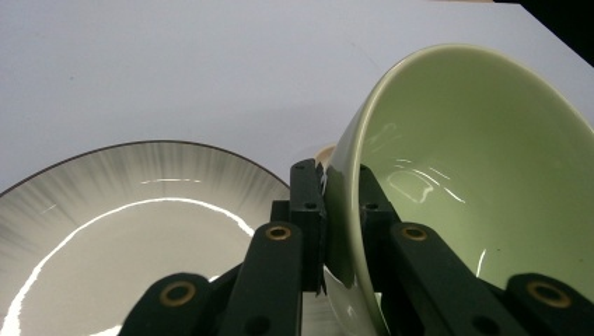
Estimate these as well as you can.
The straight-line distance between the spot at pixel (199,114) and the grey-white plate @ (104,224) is 102mm.
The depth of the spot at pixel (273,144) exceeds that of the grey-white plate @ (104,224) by 68mm.
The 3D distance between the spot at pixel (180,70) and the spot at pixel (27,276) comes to 173mm.
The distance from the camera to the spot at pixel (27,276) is 143mm.
